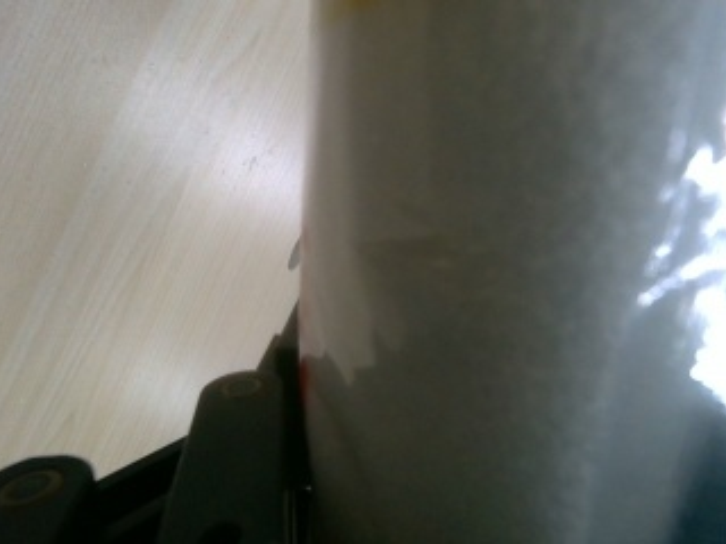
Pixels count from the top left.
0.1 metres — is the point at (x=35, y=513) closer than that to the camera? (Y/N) Y
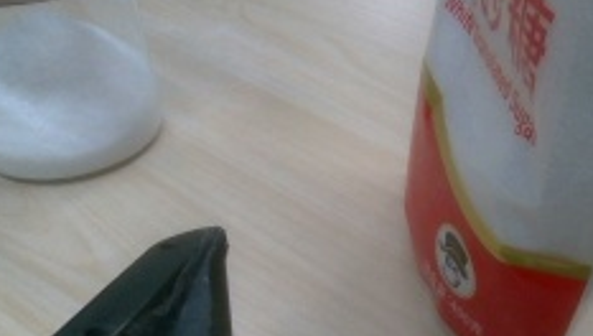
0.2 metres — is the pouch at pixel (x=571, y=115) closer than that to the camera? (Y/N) Y
